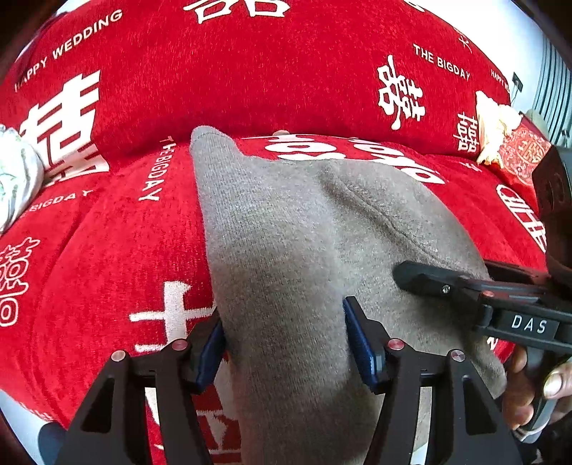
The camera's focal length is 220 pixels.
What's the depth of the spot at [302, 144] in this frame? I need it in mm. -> The spot at [302, 144] sits about 402 millimetres away.
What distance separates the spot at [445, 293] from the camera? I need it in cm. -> It's roughly 9.3 centimetres from the lens.
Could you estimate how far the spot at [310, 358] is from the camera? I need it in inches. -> About 2.7 inches.
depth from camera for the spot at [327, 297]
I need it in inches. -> Maybe 3.3 inches.
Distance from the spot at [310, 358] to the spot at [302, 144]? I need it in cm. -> My estimate is 40.9 centimetres.
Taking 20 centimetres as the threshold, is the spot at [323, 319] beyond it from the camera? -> no
